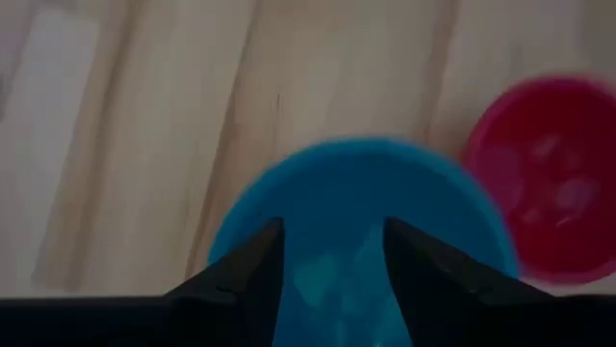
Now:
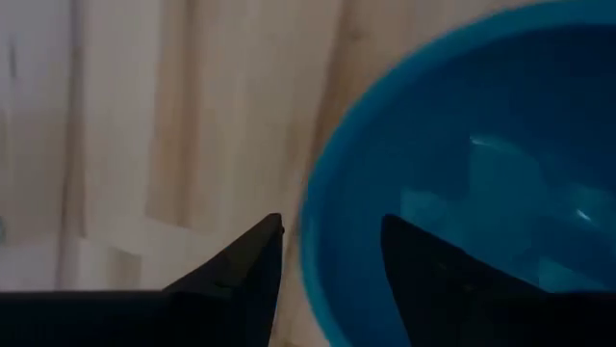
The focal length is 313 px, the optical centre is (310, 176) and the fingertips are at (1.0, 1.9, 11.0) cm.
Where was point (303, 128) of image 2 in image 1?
[194, 204]
